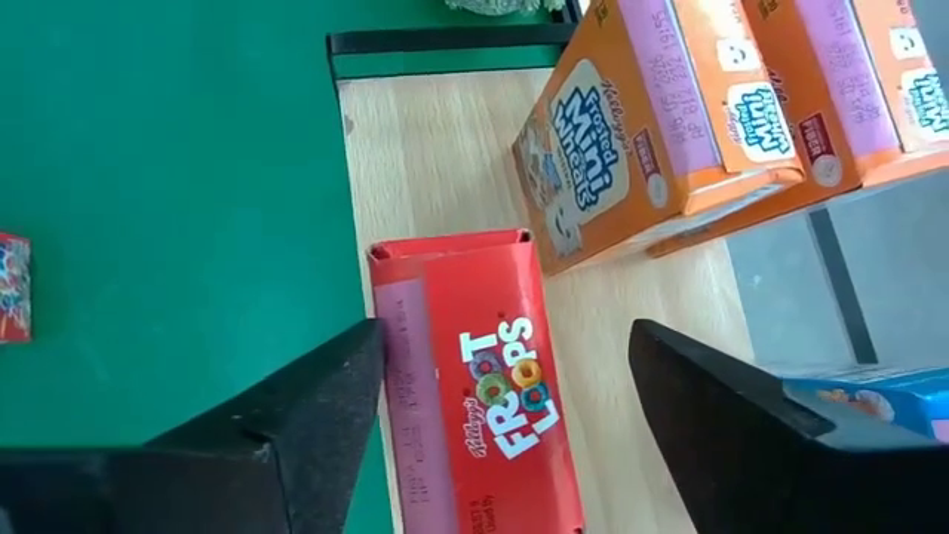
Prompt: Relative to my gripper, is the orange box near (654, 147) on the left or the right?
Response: Right

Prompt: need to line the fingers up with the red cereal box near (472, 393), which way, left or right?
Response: Left

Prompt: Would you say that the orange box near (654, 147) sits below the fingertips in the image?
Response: No

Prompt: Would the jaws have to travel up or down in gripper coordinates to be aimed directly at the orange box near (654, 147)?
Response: Up

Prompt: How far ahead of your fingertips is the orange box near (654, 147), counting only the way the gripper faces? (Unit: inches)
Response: Roughly 1.7 in

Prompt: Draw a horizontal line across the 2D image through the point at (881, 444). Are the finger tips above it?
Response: Yes

